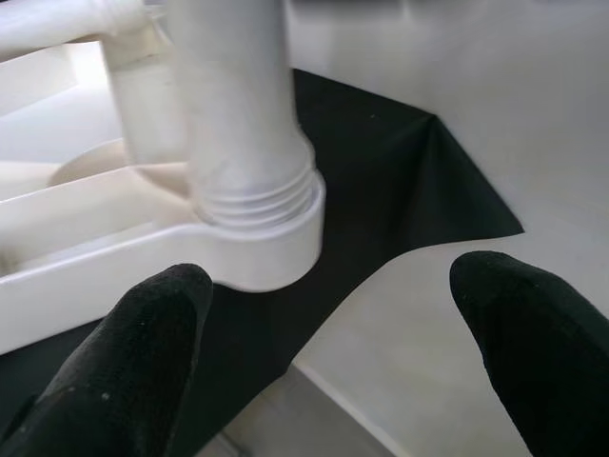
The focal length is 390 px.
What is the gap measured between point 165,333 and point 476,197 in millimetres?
328

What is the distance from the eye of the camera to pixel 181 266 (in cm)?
9.9

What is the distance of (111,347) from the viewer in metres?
0.062

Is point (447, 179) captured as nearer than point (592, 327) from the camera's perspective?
No

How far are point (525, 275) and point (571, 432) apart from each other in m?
0.028

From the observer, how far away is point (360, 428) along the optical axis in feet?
2.902

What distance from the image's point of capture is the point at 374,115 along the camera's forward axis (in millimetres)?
351

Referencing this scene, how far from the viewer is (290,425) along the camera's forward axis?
0.889 meters

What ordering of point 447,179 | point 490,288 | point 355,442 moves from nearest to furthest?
point 490,288, point 447,179, point 355,442

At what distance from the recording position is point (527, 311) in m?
0.072

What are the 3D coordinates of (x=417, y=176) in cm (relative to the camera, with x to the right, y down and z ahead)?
(10.4, -4.9, 36.9)

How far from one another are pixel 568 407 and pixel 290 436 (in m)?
0.928

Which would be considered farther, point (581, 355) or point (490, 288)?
point (490, 288)

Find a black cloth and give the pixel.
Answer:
(400, 180)

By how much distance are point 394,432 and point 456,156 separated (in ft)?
2.270

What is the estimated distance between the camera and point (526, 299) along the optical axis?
0.074 m

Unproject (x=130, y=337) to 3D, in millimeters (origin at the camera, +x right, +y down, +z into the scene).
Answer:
(-30, 19, 65)

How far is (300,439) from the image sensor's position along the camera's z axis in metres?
0.874
